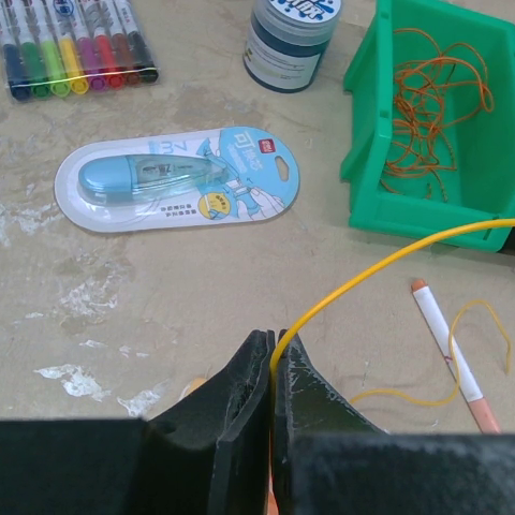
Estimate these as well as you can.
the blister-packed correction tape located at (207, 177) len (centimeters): 16.9
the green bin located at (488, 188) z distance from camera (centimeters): 35.3
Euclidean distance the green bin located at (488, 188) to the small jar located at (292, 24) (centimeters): 18.9
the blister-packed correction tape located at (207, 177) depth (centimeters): 32.3
